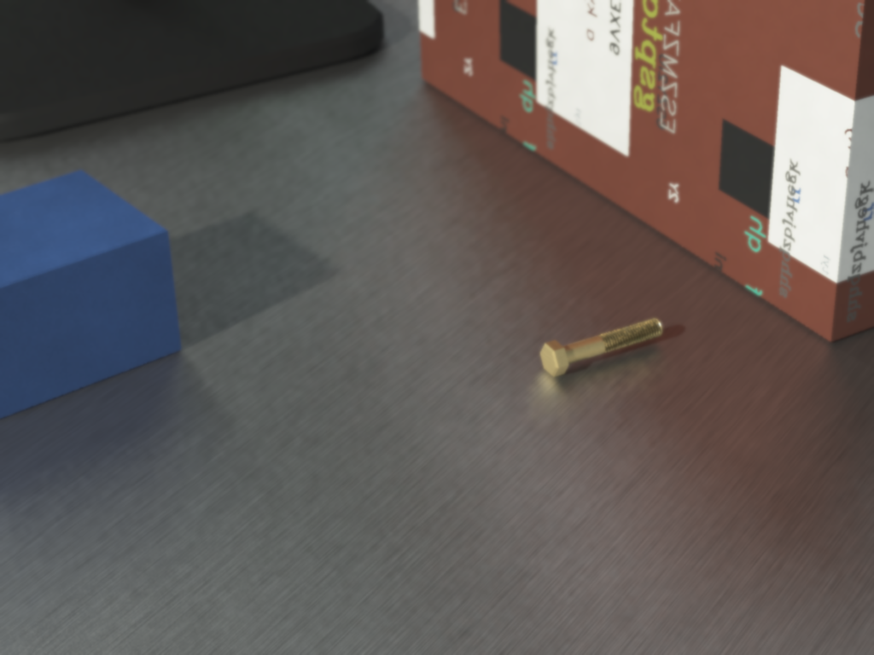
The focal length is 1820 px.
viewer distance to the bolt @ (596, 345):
0.467 m.
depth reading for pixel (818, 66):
0.448 m.
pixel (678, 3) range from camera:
0.490 m.
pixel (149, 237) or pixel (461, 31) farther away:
Pixel (461, 31).
